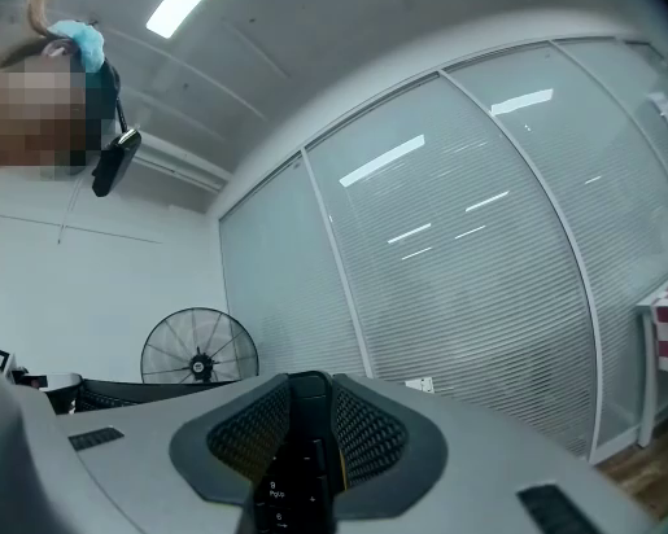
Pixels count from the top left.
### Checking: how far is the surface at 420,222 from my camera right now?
Somewhere near 0.87 meters.

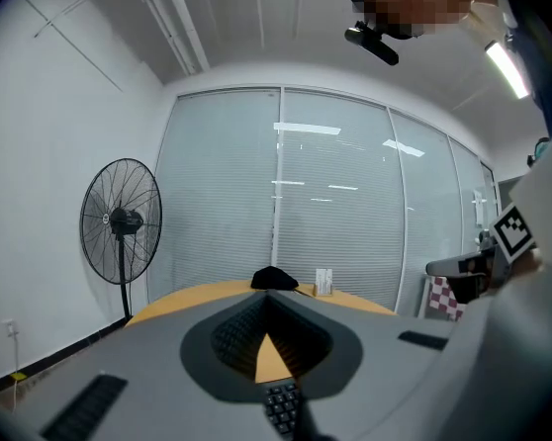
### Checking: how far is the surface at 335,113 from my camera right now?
Somewhere near 1.11 meters.

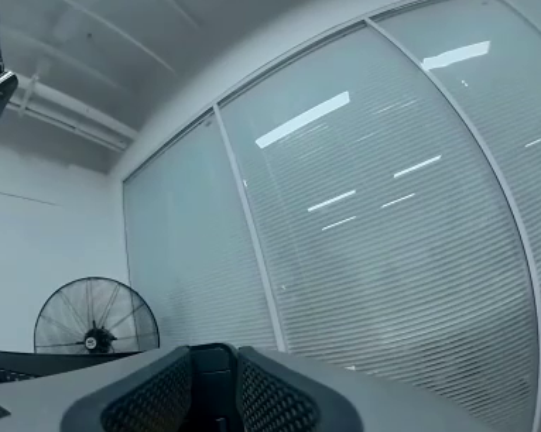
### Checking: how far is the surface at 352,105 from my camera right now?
Somewhere near 0.99 meters.

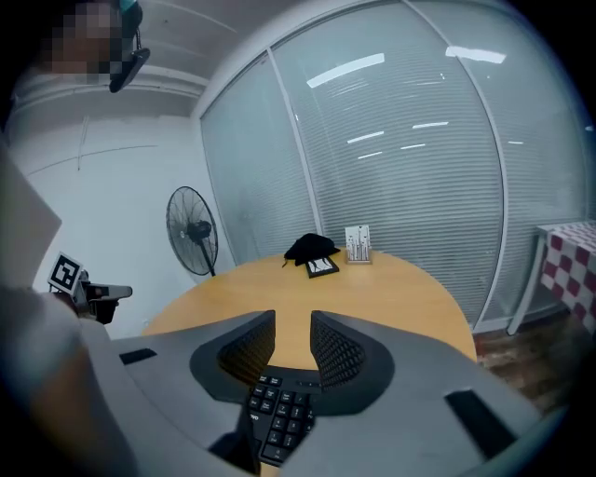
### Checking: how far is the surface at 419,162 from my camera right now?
Somewhere near 0.48 meters.

